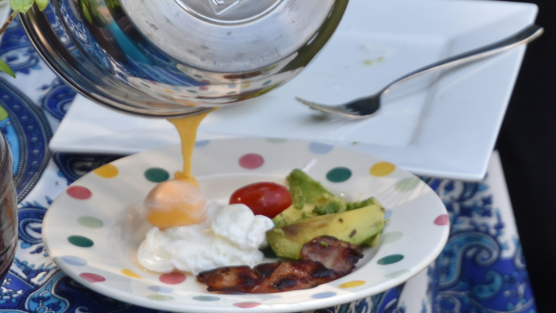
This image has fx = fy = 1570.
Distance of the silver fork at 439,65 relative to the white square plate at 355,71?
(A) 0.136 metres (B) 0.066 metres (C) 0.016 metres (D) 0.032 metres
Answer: (B) 0.066 metres
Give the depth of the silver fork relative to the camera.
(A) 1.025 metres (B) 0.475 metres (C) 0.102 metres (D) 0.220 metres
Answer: (A) 1.025 metres
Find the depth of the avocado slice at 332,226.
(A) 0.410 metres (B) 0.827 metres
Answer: (B) 0.827 metres
